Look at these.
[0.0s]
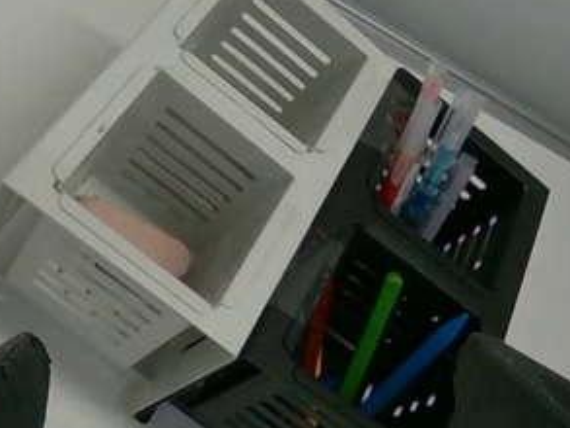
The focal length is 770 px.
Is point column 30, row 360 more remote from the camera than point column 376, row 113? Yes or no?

no

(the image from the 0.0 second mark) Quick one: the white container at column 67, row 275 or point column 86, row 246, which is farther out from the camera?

white container at column 67, row 275

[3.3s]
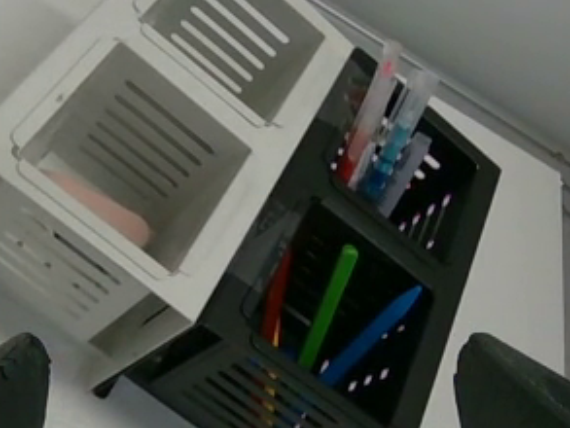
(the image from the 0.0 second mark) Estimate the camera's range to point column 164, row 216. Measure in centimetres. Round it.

40

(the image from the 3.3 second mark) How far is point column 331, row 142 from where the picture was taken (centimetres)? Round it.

37

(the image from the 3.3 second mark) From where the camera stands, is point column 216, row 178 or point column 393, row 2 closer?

point column 216, row 178

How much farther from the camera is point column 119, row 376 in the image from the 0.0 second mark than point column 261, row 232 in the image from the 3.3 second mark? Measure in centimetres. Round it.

7

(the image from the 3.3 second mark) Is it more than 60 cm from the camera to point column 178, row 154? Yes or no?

no

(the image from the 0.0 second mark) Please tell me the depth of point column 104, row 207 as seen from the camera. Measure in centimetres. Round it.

36

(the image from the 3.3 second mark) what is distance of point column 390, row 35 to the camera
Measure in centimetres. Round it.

68

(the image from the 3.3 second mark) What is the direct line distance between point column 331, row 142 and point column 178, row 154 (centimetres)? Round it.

7

